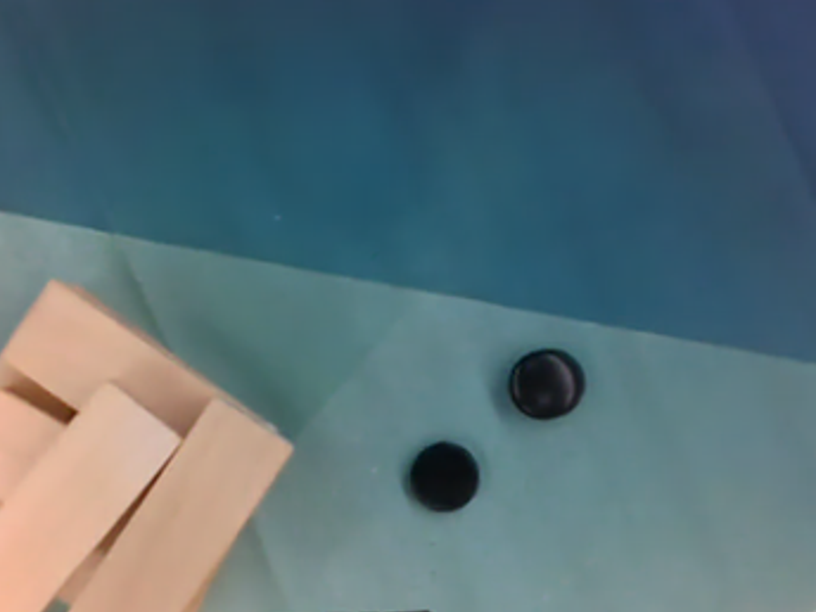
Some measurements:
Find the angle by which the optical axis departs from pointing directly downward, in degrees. 8
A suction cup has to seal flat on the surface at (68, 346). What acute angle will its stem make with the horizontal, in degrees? 80
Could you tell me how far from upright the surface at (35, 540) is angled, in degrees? 88
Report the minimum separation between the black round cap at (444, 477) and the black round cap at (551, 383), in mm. 21
